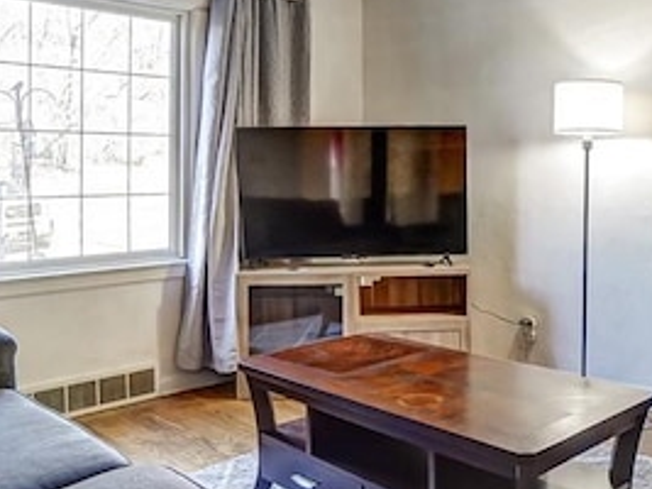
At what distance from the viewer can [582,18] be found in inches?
132

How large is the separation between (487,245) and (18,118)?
2.35 metres

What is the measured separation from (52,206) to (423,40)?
214cm

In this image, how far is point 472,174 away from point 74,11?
2.13 metres

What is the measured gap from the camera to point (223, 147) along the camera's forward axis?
12.6 ft

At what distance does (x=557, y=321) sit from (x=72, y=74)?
8.63 ft

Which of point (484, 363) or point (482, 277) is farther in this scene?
point (482, 277)

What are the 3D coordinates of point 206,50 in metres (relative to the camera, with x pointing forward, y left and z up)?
(3.90, 0.59, 1.01)

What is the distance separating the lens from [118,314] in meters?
3.76

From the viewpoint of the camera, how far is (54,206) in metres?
3.64

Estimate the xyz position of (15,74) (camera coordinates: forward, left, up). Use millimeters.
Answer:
(3498, 1342, 762)

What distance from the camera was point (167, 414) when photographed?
11.9ft

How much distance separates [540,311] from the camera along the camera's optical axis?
369cm

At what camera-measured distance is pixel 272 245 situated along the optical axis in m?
3.82

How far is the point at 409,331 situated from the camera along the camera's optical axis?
3.71 metres

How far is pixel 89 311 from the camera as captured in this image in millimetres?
3672

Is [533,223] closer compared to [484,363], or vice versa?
[484,363]

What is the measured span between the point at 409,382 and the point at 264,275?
169 centimetres

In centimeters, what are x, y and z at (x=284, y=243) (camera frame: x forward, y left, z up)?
(382, 19, 1)

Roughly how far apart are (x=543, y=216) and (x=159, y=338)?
2.04 m

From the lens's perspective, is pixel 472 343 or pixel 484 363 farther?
pixel 472 343
